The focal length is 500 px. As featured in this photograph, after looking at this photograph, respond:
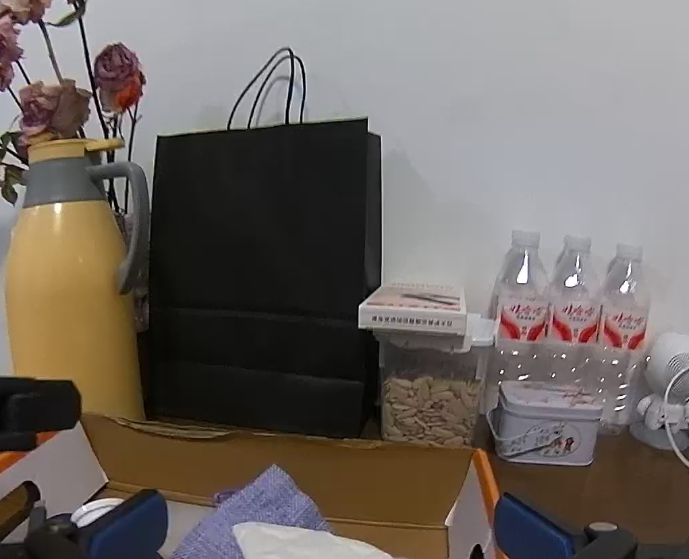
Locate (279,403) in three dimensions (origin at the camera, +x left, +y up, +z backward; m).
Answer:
(0.069, -0.131, -0.520)

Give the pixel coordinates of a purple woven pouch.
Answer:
[231,551]

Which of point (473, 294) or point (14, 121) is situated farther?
point (14, 121)

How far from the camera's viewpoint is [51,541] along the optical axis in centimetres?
7.0

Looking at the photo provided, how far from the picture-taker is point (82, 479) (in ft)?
1.131

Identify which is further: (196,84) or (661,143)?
(196,84)

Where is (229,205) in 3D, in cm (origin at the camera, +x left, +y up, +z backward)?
(12.2, 8.2, -52.7)

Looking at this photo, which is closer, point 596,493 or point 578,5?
point 596,493

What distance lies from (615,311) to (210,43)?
0.608 meters

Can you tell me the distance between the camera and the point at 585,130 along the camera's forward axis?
537 millimetres

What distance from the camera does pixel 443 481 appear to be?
33.3cm

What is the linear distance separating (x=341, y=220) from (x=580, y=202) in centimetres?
29.0

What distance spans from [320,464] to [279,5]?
562 millimetres

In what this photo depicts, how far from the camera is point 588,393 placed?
1.562 feet

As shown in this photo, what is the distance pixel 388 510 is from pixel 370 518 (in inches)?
0.61

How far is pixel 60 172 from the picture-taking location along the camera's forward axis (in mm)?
421

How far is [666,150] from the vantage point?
51.6cm

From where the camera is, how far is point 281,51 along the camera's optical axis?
0.598 metres
